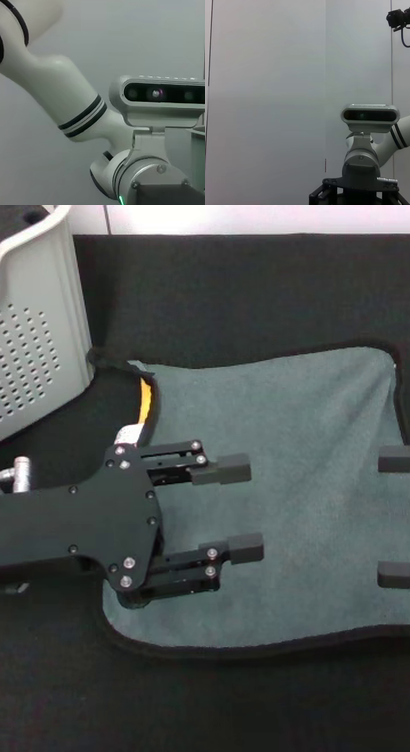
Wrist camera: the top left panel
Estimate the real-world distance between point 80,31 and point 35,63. 28.4 centimeters.
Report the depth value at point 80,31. 76.3 centimeters.
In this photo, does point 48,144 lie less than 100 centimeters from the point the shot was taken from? Yep.
